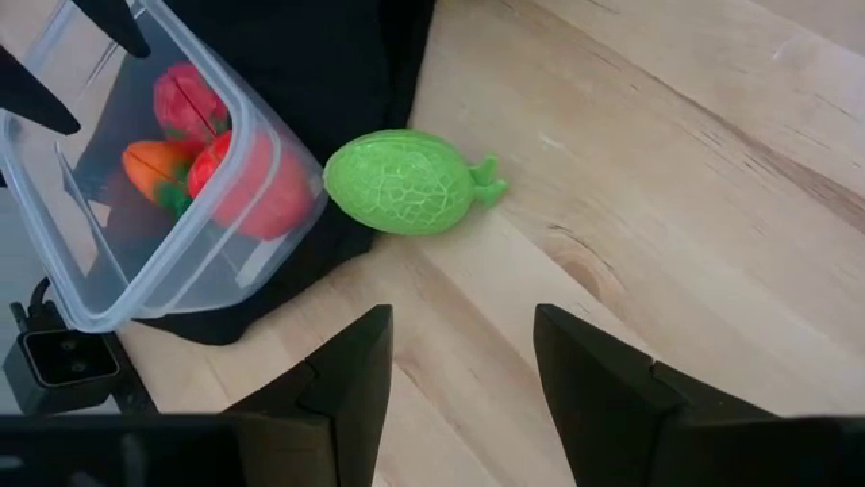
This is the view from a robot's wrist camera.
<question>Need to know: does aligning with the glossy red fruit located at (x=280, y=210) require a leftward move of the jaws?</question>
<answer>yes</answer>
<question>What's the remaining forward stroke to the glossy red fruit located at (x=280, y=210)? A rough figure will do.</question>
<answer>Roughly 11 cm ahead of the tips.</answer>
